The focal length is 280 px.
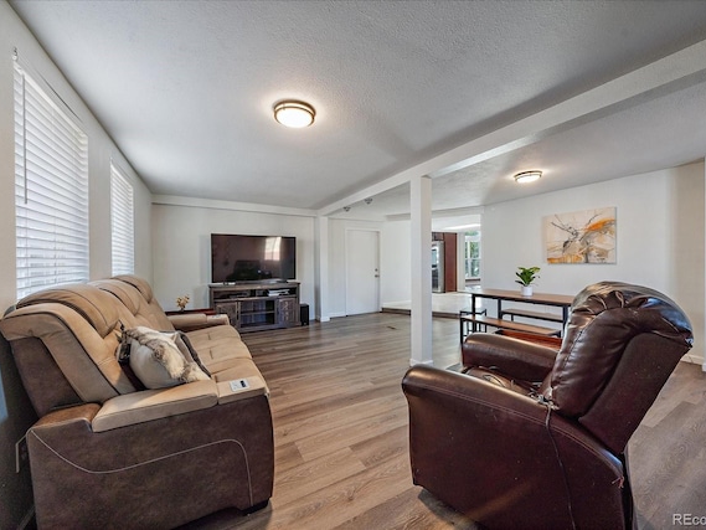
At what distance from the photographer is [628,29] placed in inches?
52.4

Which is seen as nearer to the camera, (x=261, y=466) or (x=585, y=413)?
(x=585, y=413)

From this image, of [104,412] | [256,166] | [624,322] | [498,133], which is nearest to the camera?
[624,322]

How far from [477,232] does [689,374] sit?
26.4 ft

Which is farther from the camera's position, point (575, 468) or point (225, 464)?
point (225, 464)

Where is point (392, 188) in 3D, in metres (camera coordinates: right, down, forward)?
(0.53, -1.02, 3.76)

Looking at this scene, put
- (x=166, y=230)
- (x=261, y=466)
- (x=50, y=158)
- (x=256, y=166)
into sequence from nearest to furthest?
(x=261, y=466) → (x=50, y=158) → (x=256, y=166) → (x=166, y=230)

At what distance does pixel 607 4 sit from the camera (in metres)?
1.22

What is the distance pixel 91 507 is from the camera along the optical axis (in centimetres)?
109

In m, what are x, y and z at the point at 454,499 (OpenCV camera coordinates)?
(0.47, 1.07, 1.29)

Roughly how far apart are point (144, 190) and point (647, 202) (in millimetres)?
6591

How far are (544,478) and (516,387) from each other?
0.64 metres

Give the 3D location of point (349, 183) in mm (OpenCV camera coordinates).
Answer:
(-47, -1152, 3985)

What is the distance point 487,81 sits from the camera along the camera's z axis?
173cm

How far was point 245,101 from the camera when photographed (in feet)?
6.42

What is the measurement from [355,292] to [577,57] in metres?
5.46

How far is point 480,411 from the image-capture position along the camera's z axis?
1147 millimetres

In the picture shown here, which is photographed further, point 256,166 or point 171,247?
point 171,247

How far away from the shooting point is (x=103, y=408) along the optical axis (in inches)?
44.0

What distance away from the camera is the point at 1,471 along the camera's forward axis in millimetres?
1131

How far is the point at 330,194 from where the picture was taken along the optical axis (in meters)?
4.63

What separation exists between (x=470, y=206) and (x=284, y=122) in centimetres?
438

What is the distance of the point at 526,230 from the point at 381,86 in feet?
13.5
